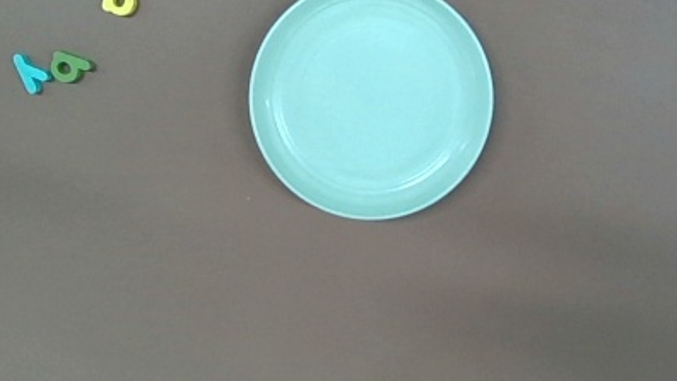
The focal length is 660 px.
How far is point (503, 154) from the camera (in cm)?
57.2
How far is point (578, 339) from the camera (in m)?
0.606
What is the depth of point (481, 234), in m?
0.588
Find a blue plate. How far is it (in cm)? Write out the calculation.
Position in the image: (371, 99)
Edges: (250, 99), (493, 99)
Span in pixels = 493 - 250 = 243 px
Physical span ≈ 19.9 cm
Depth = focal length * physical span / span in pixels = 660 * 19.9 / 243 = 54.0 cm
